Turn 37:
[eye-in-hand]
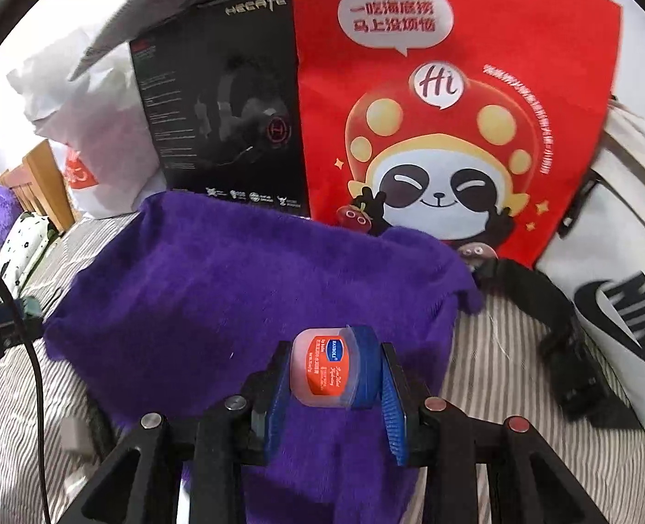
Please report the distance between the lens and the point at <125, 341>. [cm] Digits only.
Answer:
20.0
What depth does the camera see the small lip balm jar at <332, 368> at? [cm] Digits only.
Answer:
10.1
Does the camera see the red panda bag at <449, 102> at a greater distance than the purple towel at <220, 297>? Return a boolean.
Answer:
false
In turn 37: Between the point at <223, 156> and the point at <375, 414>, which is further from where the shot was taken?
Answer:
point at <223, 156>
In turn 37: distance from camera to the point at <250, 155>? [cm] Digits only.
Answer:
26.4
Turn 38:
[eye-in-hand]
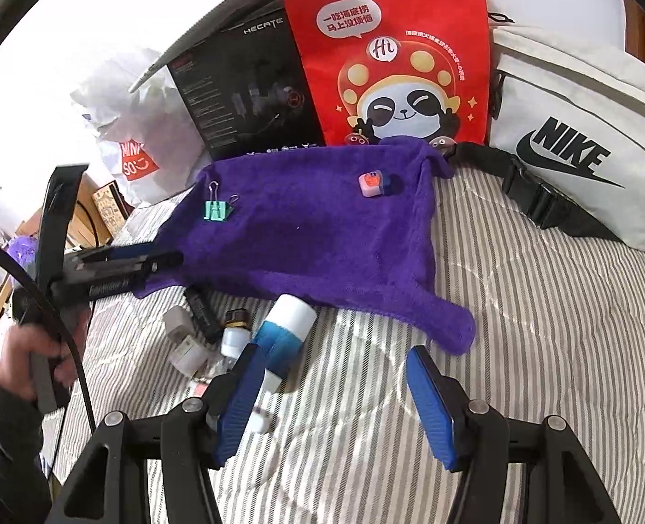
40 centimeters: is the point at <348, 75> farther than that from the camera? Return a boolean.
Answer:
false
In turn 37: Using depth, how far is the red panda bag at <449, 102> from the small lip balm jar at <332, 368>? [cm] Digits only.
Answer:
17.6
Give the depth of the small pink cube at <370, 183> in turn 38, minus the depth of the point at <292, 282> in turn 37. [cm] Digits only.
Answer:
7.1
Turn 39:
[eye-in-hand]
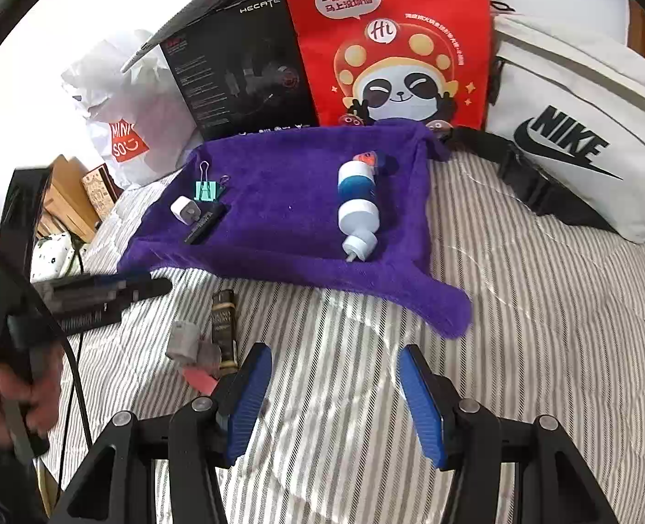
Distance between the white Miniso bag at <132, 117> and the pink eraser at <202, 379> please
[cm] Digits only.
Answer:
38.6
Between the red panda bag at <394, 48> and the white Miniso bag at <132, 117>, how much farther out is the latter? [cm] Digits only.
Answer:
6.6
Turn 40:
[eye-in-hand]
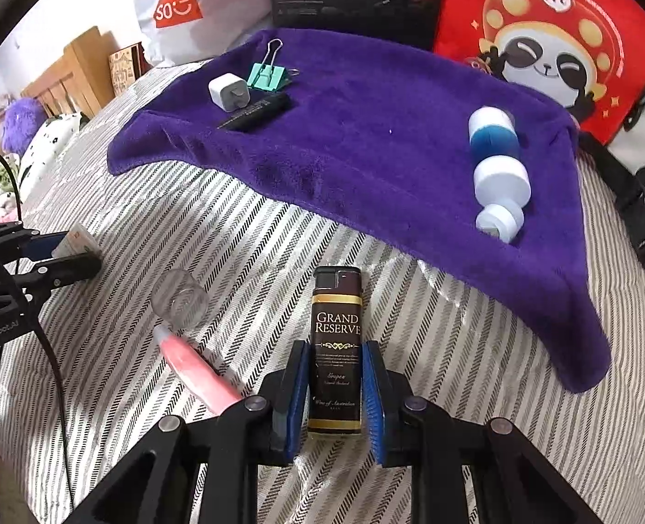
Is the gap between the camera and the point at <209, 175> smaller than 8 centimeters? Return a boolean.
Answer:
false
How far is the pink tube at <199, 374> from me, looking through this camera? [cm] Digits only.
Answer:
11.1
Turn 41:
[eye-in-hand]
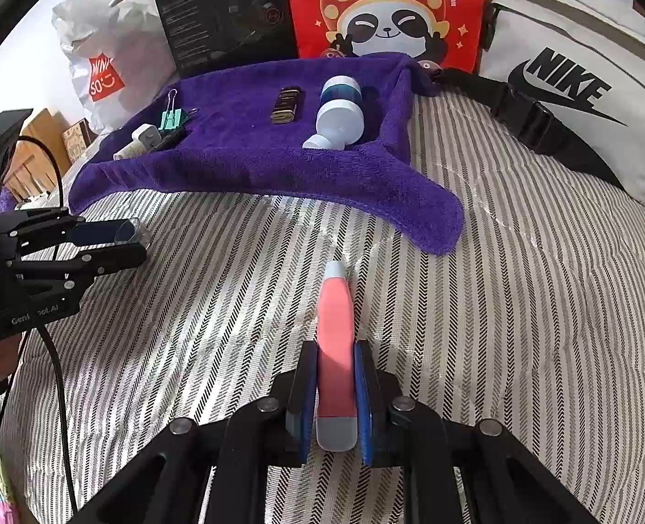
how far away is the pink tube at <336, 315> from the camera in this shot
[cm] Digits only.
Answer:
12.4
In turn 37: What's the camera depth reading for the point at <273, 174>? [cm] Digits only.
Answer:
27.2
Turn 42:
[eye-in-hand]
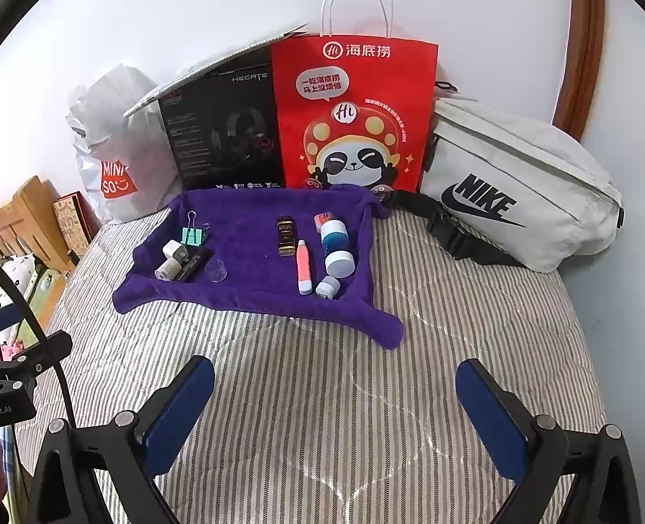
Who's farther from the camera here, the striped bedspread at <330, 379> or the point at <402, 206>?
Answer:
point at <402, 206>
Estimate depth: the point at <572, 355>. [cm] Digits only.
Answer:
25.4
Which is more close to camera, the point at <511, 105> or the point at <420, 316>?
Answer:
point at <420, 316>
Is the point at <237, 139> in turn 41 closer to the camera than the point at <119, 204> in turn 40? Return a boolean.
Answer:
false
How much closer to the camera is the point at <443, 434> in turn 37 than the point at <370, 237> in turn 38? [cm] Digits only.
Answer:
22.1
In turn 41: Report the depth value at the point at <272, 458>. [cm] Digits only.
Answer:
6.2
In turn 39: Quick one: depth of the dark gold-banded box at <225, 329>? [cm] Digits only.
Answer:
22.8
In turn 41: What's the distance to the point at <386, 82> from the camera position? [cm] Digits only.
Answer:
25.3
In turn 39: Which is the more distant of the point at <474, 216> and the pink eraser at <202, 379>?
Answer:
point at <474, 216>
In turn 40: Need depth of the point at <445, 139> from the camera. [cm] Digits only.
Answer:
18.5
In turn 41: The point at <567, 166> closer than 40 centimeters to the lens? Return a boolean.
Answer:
true
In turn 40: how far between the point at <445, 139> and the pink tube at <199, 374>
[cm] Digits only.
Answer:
21.8
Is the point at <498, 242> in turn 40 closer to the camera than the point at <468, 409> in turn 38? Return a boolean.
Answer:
false
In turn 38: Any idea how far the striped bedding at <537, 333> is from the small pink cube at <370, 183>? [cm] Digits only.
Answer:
22.8
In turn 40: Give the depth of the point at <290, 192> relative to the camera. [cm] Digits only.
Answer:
15.3
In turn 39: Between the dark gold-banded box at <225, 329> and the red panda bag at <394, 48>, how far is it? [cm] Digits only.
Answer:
34.8
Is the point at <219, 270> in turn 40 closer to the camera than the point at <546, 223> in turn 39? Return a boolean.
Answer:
true
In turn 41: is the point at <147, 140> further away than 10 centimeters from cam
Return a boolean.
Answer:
true
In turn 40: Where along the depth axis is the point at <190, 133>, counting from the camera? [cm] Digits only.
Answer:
15.8
